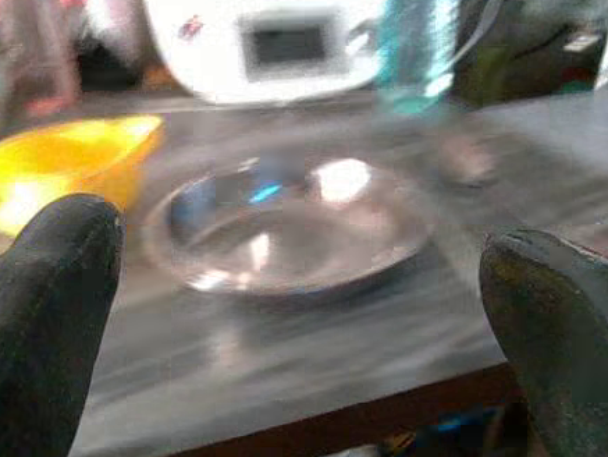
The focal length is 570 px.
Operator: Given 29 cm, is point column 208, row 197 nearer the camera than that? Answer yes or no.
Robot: no
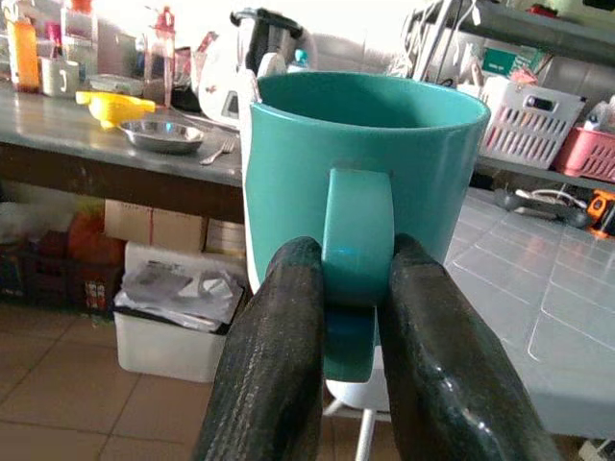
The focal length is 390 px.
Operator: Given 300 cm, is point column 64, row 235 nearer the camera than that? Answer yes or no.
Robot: yes
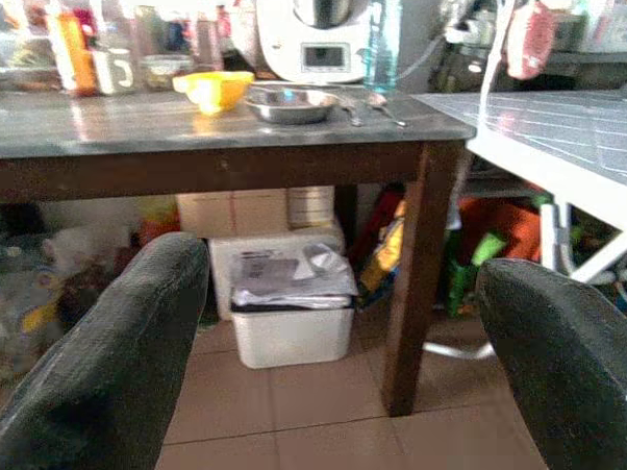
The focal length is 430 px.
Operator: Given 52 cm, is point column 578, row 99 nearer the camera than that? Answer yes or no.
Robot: no
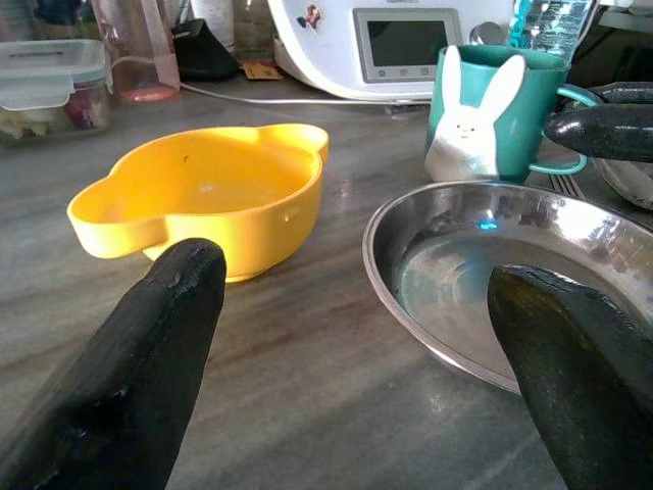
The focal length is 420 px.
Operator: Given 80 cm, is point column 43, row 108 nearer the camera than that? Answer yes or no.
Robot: yes
